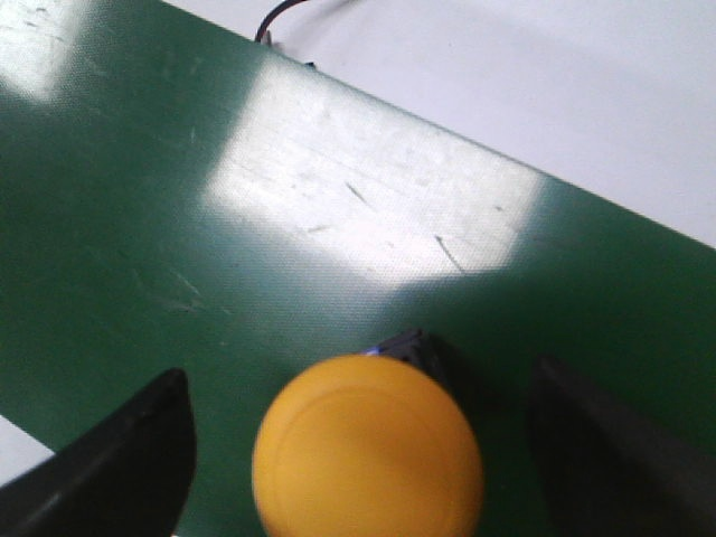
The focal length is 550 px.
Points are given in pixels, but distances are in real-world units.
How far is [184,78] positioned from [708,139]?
0.202 metres

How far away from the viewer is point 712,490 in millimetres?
67

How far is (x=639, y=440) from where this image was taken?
80mm

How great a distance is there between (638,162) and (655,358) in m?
0.104

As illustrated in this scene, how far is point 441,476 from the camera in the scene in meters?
0.091

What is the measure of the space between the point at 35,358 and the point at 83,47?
10.6 cm

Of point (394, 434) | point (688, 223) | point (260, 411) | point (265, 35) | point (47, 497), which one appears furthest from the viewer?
point (265, 35)

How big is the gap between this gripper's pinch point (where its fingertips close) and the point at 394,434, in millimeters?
24

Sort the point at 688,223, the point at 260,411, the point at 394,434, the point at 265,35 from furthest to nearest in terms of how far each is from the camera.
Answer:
the point at 265,35, the point at 688,223, the point at 260,411, the point at 394,434

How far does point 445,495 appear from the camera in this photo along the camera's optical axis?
90mm

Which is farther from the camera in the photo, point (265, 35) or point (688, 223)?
point (265, 35)

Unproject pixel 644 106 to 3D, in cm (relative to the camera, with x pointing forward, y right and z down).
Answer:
(22.7, 11.9, -6.1)

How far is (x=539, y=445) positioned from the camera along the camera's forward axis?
11.1 cm

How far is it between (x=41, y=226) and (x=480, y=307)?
146 millimetres

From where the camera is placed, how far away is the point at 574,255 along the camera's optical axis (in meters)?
0.157

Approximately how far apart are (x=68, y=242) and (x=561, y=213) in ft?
0.514

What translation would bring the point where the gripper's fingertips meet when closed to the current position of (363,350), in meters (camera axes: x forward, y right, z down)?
(0.048, 0.000, -0.004)

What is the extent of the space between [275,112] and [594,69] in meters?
0.141

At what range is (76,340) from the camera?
7.11 inches

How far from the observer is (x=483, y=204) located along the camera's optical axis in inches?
6.41

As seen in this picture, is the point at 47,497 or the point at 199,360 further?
the point at 199,360

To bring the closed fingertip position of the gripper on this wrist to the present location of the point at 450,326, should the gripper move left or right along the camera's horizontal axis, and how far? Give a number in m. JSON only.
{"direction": "right", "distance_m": 0.025}

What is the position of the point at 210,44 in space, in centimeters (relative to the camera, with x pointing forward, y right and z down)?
(18.2, -4.7, -7.0)

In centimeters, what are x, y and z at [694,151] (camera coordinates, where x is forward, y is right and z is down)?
(22.2, 13.6, -4.2)

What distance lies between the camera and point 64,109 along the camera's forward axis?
19.0 cm

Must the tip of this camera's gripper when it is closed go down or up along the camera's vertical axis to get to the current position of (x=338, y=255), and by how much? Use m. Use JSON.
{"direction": "up", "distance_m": 0.032}

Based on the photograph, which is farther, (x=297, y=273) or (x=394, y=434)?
(x=297, y=273)
